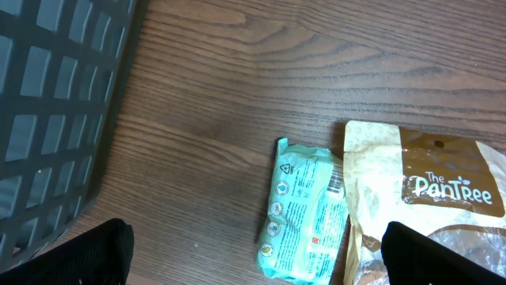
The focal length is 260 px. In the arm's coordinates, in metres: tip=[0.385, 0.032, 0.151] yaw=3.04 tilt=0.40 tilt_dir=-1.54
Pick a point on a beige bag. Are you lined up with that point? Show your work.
Beige bag: pixel (425, 178)
Going straight down, the gripper lands at: (262, 168)
Gap right in the image ≈ 0.128 m
Gap up in the image ≈ 0.001 m
Image right, in the arm's axes = (cos(yaw), sin(yaw)) = (cos(3.04), sin(3.04)) = (-0.995, 0.101)
Image up, in the arm's axes = (-sin(yaw), cos(yaw)) = (-0.101, -0.995)
Move = gap right × image right + gap up × image up = 0.128 × (-0.995, 0.101) + 0.001 × (-0.101, -0.995) = (-0.127, 0.012) m
Goal = tip + move = (0.385, 0.032) + (-0.127, 0.012) = (0.258, 0.044) m
Length of the move = √((-0.127)² + 0.012²) = 0.128 m
Lined up (within 0.02 m)? 0.128 ≥ 0.02, so no
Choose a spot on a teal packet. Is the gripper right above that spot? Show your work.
Teal packet: pixel (303, 230)
Going straight down, the gripper lands at: (262, 168)
Gap right in the image ≈ 0.037 m
Gap up in the image ≈ -0.050 m
Image right, in the arm's axes = (cos(yaw), sin(yaw)) = (cos(3.04), sin(3.04)) = (-0.995, 0.101)
Image up, in the arm's axes = (-sin(yaw), cos(yaw)) = (-0.101, -0.995)
Move = gap right × image right + gap up × image up = 0.037 × (-0.995, 0.101) + (-0.050) × (-0.101, -0.995) = (-0.032, 0.053) m
Goal = tip + move = (0.385, 0.032) + (-0.032, 0.053) = (0.353, 0.085) m
Length of the move = √((-0.032)² + 0.053²) = 0.062 m
Lined up (within 0.02 m)? 0.062 ≥ 0.02, so no
